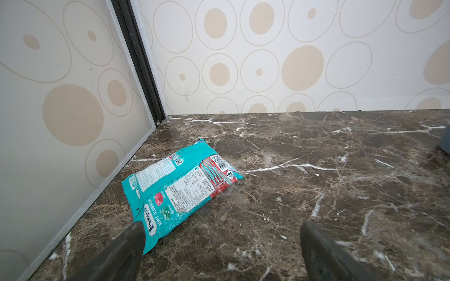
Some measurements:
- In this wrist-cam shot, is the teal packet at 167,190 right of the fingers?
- no
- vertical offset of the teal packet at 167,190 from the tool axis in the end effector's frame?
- The gripper should go 76 mm down.
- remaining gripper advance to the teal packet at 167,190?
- It's 111 mm.
